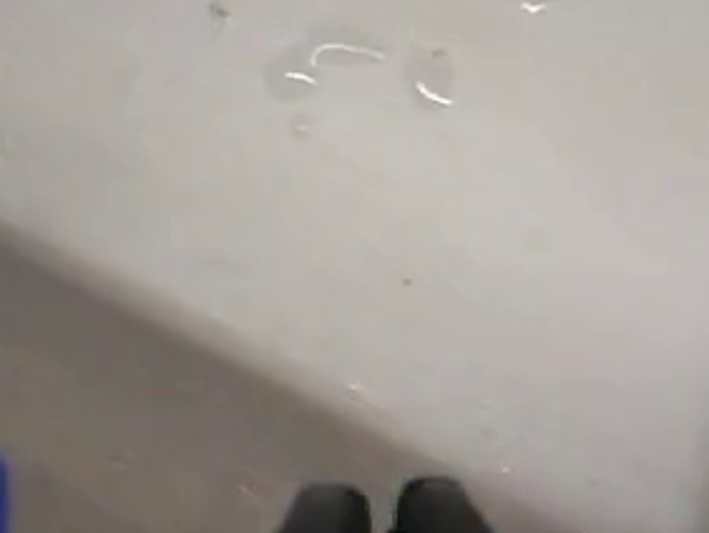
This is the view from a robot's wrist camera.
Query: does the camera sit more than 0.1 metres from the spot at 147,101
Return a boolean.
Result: true
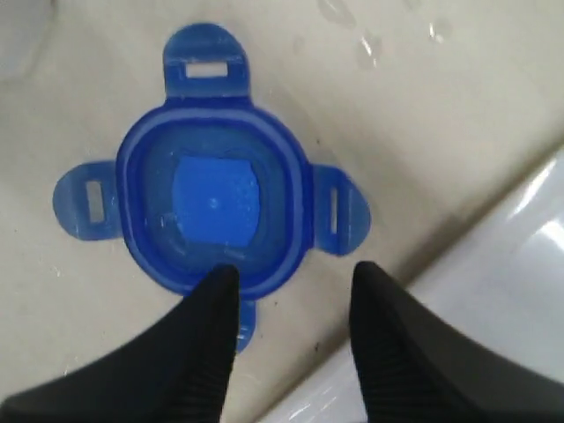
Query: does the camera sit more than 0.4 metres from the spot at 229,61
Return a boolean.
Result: false
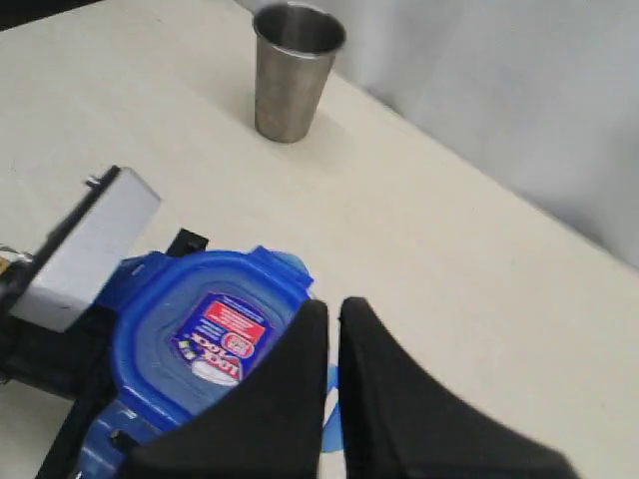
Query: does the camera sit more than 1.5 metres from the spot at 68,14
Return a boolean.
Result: false
